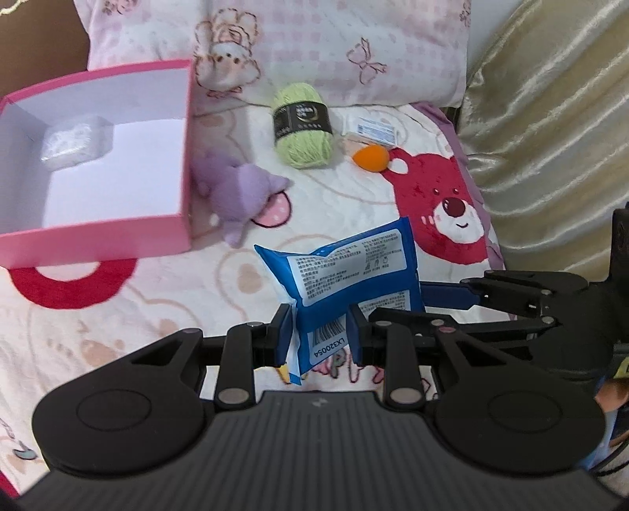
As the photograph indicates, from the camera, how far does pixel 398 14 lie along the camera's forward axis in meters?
0.342

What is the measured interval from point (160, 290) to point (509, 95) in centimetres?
91.3

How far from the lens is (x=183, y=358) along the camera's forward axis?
0.244 feet

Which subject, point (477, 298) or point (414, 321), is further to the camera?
point (477, 298)

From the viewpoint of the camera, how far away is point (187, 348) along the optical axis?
0.082 meters

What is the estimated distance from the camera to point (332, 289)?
15.7cm

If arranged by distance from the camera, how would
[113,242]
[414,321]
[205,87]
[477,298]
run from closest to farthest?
[414,321], [477,298], [113,242], [205,87]

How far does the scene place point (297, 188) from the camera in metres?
0.377

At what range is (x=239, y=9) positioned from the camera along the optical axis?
28.7 cm

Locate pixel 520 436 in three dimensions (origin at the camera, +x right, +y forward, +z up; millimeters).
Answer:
(43, 40, -41)

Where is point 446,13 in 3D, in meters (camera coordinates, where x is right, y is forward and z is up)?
(0.218, 0.345, 0.387)

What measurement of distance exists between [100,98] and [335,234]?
0.366 m

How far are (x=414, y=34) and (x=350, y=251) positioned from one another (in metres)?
0.425

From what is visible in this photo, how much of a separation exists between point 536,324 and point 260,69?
41.3cm

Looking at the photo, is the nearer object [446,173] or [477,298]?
[477,298]

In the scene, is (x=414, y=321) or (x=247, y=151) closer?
(x=414, y=321)

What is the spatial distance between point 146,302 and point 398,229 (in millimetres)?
265

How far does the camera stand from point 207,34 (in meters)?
0.283

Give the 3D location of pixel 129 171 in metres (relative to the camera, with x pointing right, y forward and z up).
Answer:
(-0.240, 0.313, 0.090)

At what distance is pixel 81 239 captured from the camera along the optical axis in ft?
0.676

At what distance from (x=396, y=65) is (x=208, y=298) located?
43.5 centimetres

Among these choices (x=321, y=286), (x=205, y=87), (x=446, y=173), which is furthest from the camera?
(x=446, y=173)

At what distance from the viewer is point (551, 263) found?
0.558 meters
